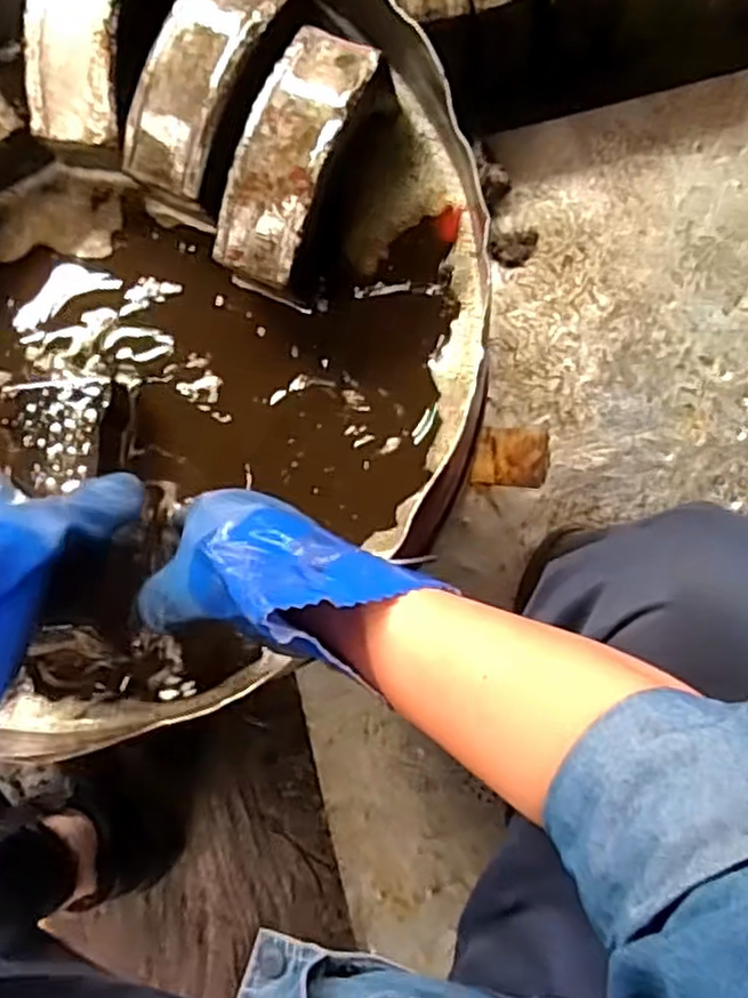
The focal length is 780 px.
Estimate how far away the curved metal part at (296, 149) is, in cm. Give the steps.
Endpoints: (332, 34), (253, 291)
Real size ≈ 17.7 cm
Size in the image = √((332 - 253)² + (291 - 34)²) = 269 px
Distance = focal length · real size / size in the image = 780 · 17.7 / 269 = 51.3 cm
